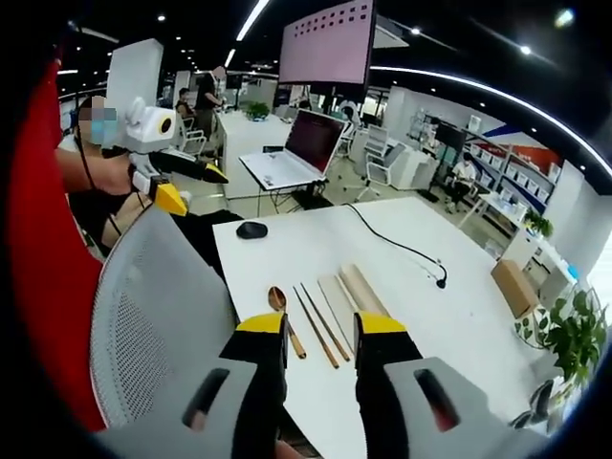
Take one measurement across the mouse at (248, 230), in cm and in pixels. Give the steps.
Physical size ≈ 9.7 cm
Opposite edges: (236, 230), (267, 230)
Size in the image = 267 − 236 = 31 px
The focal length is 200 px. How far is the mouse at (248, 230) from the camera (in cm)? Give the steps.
Depth = focal length × physical size / size in the image = 200 × 9.7 / 31 = 62.6 cm
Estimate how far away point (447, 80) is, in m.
3.39
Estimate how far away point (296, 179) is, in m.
0.76
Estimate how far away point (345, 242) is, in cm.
68.1
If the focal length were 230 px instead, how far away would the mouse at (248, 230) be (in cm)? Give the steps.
Depth = focal length × physical size / size in the image = 230 × 9.7 / 31 = 72.0 cm
